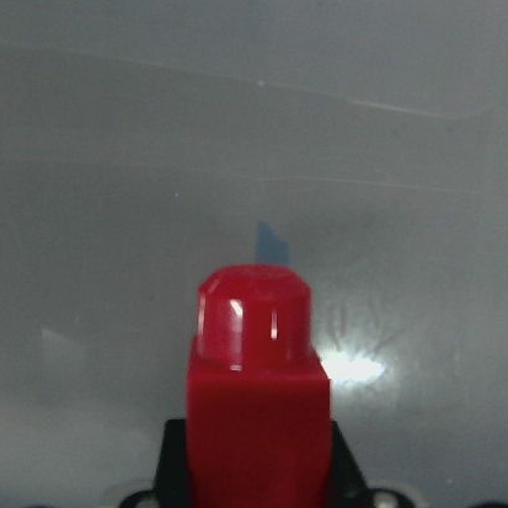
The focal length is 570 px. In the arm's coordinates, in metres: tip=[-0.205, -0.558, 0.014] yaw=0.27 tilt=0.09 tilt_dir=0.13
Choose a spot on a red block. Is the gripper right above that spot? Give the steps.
Red block: pixel (257, 404)
Going straight down, the gripper lands at: (256, 449)
Error right in the picture: about -0.004 m
Error up in the picture: about 0.025 m
Picture right, in the arm's axes = (cos(yaw), sin(yaw)) = (cos(0.27), sin(0.27)) = (0.964, 0.267)
Picture up, in the arm's axes = (-sin(yaw), cos(yaw)) = (-0.267, 0.964)
Move = error right * picture right + error up * picture up = -0.004 * (0.964, 0.267) + 0.025 * (-0.267, 0.964) = (-0.011, 0.023) m
New position = tip + move = (-0.205, -0.558) + (-0.011, 0.023) = (-0.216, -0.535) m
Length of the move = sqrt((-0.011)^2 + 0.023^2) = 0.025 m
Lined up (within 0.02 m)? 0.025 >= 0.02, so no
